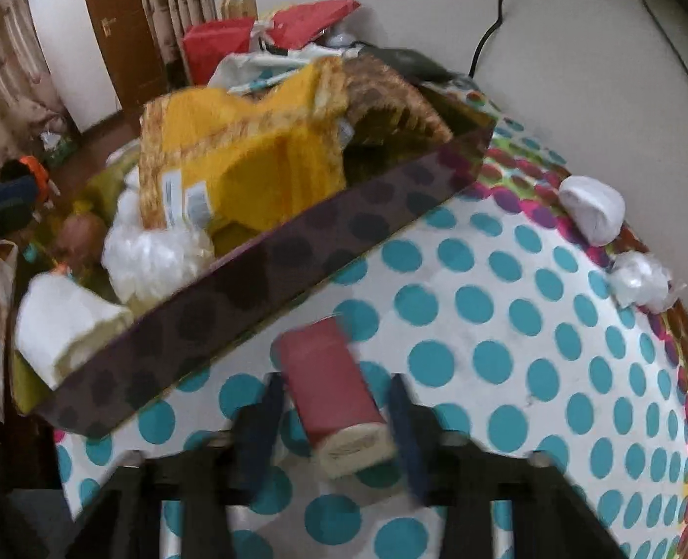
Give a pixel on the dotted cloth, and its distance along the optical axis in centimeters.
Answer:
[509,354], 14.2 centimeters

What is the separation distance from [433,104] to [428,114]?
30 millimetres

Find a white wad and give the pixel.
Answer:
(592, 209)

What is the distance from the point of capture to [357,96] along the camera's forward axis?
16.5cm

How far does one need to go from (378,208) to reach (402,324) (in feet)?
0.20

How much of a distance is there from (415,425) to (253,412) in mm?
50

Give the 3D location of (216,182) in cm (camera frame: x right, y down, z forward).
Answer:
(-6.2, -4.8, 13.4)

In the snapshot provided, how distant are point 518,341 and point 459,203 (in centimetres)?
10.7

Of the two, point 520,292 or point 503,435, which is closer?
point 503,435

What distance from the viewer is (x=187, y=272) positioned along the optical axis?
12.9 cm

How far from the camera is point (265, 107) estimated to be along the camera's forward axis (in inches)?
5.19

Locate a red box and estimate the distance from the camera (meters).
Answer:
(331, 384), 0.104 meters

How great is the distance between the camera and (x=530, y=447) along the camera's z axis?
113 millimetres

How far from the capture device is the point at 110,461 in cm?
10.4

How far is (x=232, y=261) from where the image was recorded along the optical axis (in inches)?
4.22

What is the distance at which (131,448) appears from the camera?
0.11 meters

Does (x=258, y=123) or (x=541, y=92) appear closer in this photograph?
(x=258, y=123)

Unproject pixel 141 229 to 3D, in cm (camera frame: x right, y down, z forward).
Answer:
(-11.2, -3.0, 14.0)

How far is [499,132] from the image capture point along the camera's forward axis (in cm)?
27.6
